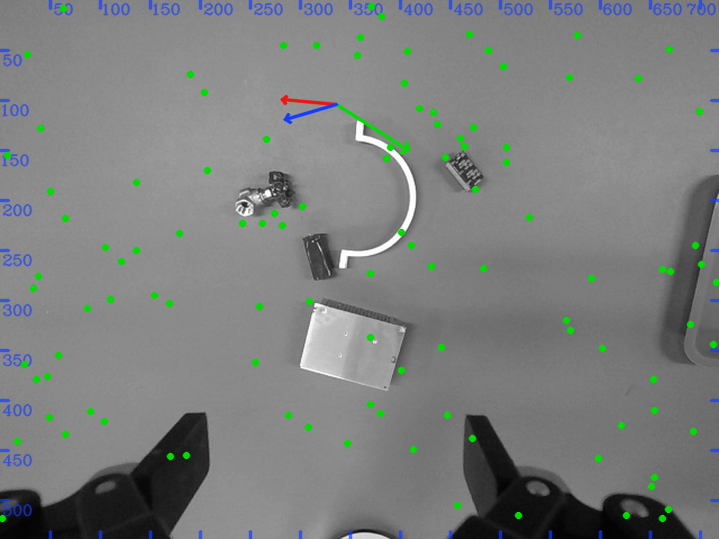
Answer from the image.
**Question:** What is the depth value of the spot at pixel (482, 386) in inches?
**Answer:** 25.4 inches

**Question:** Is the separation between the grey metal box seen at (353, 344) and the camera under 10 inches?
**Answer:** no

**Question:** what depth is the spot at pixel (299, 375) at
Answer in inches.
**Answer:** 25.9 inches

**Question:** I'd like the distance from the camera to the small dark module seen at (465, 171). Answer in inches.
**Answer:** 22.3 inches

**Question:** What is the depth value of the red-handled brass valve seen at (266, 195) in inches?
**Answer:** 23.0 inches

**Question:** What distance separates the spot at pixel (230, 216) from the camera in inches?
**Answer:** 24.5 inches

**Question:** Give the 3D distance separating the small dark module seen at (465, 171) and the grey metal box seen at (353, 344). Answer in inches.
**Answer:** 10.9 inches

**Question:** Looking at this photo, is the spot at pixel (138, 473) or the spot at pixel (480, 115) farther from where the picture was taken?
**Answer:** the spot at pixel (480, 115)

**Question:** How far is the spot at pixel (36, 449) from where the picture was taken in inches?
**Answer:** 27.8 inches

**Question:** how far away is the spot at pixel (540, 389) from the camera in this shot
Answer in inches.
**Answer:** 25.2 inches

